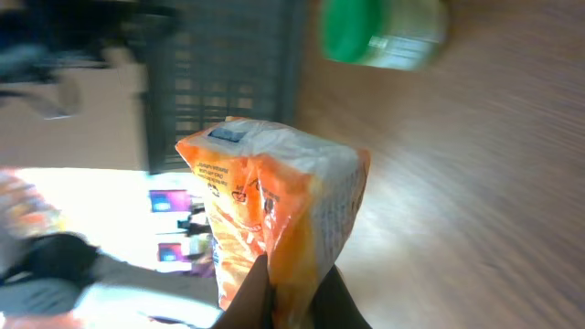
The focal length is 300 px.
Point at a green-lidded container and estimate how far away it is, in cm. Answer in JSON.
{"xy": [380, 33], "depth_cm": 22.5}
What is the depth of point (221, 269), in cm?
12.2
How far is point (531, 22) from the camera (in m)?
0.187
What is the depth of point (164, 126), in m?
0.515
